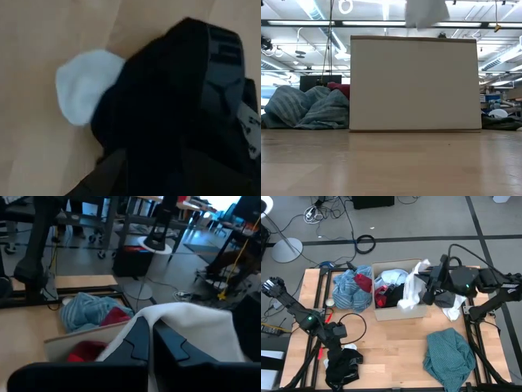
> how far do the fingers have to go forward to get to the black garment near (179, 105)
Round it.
Looks like 0.07 metres.
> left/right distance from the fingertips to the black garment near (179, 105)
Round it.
Just about 0.02 metres right.
